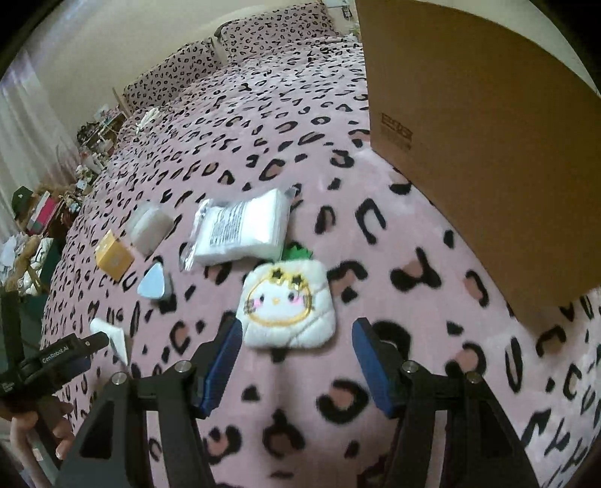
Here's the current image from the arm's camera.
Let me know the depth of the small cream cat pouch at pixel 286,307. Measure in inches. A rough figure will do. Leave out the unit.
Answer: 6
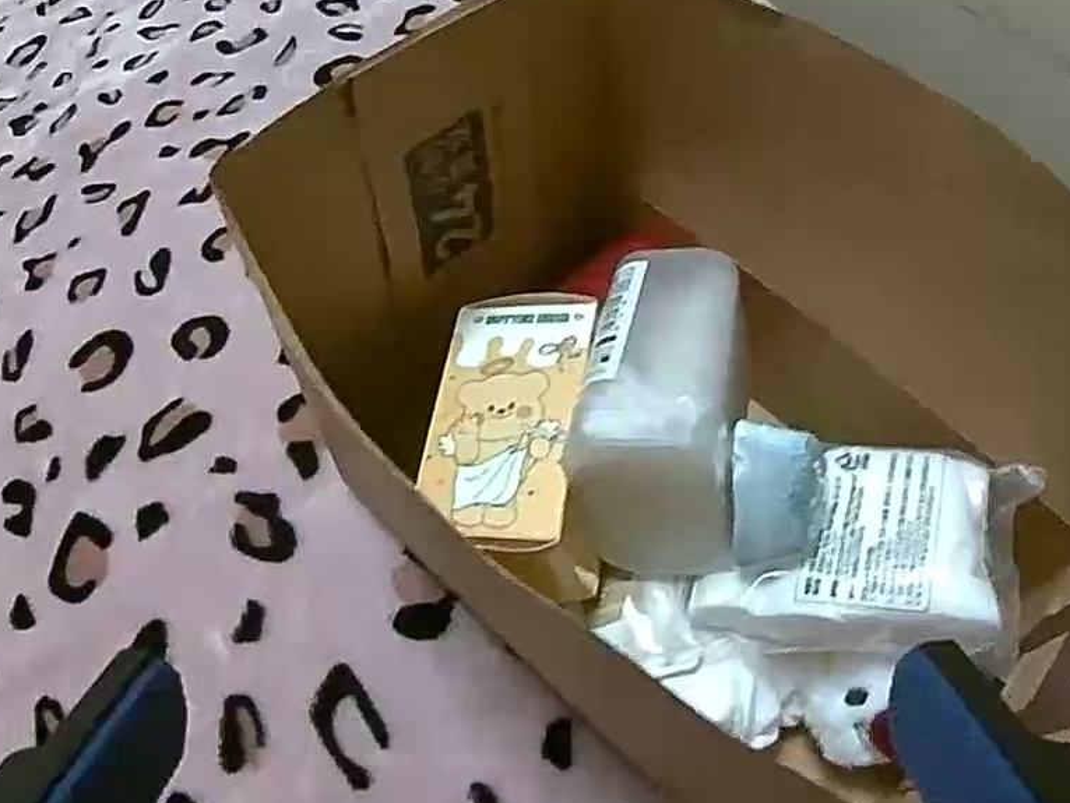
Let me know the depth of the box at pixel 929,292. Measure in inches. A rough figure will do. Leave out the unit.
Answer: 9
